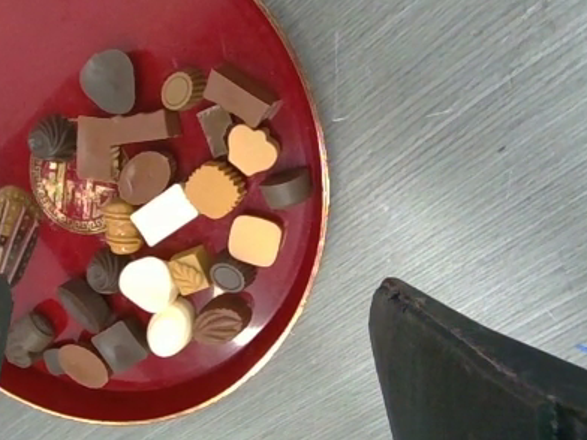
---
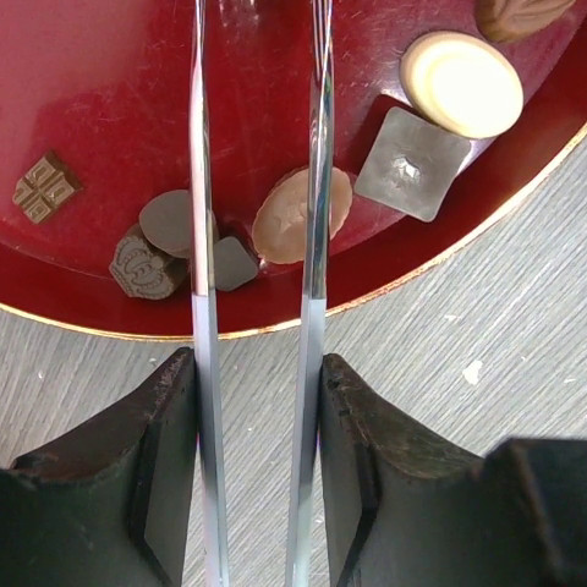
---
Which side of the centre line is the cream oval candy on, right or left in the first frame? left
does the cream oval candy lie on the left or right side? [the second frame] right
